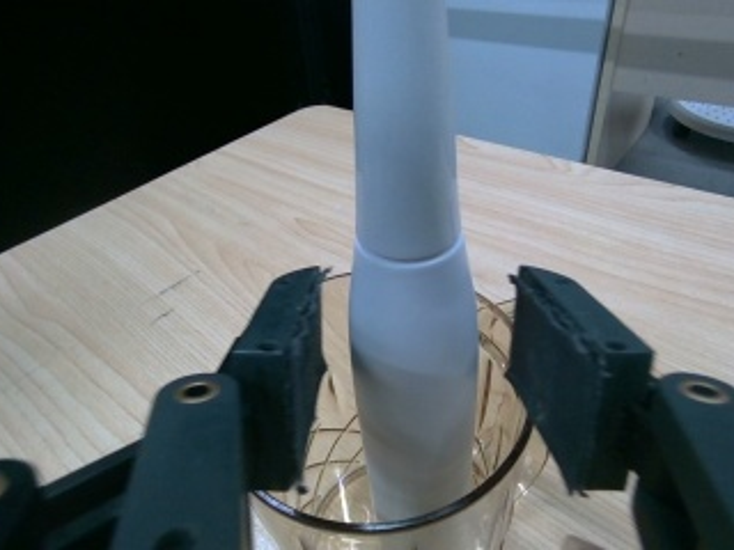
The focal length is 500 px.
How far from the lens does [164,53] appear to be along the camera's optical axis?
3.756 feet

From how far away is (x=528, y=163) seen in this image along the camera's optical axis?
39.9 centimetres

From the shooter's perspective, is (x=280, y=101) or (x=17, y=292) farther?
(x=280, y=101)

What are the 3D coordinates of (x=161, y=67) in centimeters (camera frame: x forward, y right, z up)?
(115.1, -47.1, 47.8)

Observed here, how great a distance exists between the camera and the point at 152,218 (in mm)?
392

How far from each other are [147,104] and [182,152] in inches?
5.71

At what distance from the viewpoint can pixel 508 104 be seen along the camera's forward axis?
1.344 meters

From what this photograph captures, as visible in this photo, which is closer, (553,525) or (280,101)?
(553,525)

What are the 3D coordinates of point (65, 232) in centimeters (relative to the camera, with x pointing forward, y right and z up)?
(38.9, -23.3, 3.3)

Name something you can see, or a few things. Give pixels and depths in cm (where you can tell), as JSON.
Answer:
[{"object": "cup", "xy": [501, 420]}, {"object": "toothbrush handle", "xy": [409, 344], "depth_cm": 8.8}]

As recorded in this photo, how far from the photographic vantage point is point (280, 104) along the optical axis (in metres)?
1.449

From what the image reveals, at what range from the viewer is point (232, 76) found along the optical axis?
130.9 cm

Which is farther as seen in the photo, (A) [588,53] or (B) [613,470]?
(A) [588,53]

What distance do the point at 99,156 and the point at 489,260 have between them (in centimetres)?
106.5

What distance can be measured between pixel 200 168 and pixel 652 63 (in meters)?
1.102

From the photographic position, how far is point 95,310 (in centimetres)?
31.0

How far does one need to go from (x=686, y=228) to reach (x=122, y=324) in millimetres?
355

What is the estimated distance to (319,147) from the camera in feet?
1.510
